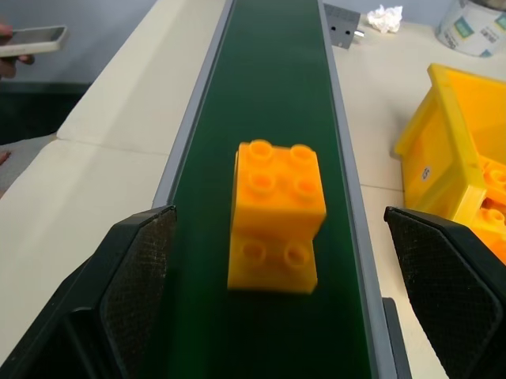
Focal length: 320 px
How wide does the hand have to open to take the block, in mm? Reply in plain English.
Answer:
About 28 mm.
What is the distance between the camera and the block, in mm? Reply in plain English.
Answer:
Approximately 98 mm.
